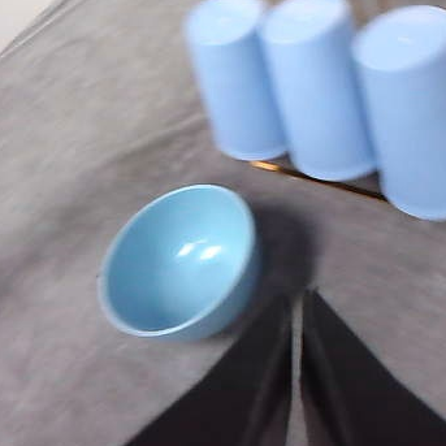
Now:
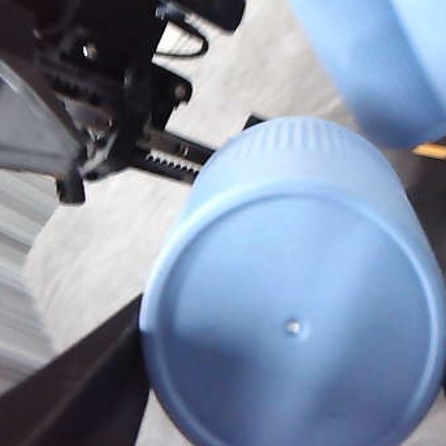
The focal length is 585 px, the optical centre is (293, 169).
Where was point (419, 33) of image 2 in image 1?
[283, 85]
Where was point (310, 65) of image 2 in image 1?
[161, 89]
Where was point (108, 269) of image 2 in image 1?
out of view
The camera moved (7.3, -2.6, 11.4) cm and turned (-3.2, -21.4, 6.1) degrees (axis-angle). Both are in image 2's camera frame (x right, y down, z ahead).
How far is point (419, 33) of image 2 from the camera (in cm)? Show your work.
In image 1: (283, 85)
Lens distortion: small
Without the rotation = (283, 85) rotated by (3.2, 21.4, -6.1) degrees = (500, 34)
Parallax in x = 500 - 419 = 81 px
Pixels from centre = 500 - 293 = 207 px
Depth = (focal length * move right - pixels from centre * move ahead) / parallax = (585 * 7.3 - 207 * 11.4) / 81 = (4270.5 - 2359.8) / 81 = 1910.7 / 81 = 23.6 cm
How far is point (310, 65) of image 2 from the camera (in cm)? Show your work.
In image 1: (161, 89)
Lens distortion: small
Without the rotation = (161, 89) rotated by (3.2, 21.4, -6.1) degrees = (372, 59)
Parallax in x = 372 - 310 = 62 px
Pixels from centre = 372 - 293 = 79 px
Depth = (focal length * move right - pixels from centre * move ahead) / parallax = (585 * 7.3 - 79 * 11.4) / 62 = (4270.5 - 900.6) / 62 = 3369.9 / 62 = 54.4 cm
